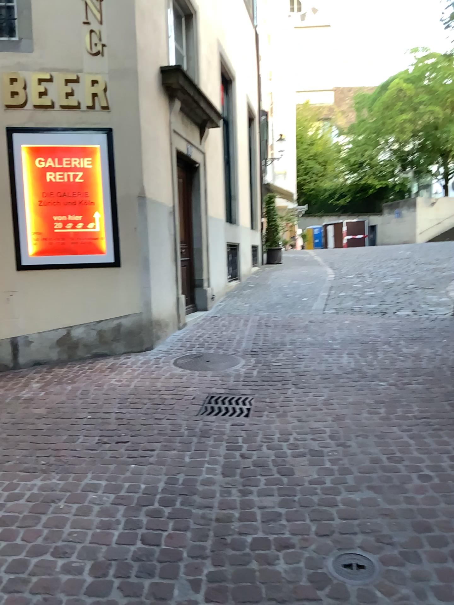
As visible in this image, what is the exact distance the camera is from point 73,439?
324 cm

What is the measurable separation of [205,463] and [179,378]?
5.99 ft

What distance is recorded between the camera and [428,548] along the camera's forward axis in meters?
2.04

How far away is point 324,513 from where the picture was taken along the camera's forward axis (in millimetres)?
2328

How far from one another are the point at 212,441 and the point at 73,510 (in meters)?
1.04

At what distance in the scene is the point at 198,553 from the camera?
6.83ft

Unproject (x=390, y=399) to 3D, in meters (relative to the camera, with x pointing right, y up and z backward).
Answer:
(1.22, -0.77, -3.75)

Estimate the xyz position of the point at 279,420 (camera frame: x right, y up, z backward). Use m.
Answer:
(0.37, -0.87, -3.52)

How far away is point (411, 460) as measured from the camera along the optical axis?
2.78m

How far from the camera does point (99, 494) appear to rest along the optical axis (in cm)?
254

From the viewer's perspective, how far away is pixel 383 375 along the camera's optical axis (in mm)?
4312

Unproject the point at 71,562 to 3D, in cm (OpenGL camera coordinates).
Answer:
(-62, -106, -201)

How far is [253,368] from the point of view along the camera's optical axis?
15.9 feet

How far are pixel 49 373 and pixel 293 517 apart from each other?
3375 millimetres

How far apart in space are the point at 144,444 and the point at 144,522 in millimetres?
884

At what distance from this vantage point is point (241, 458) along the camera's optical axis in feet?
9.65

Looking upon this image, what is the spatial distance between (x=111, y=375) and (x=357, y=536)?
3.14 metres
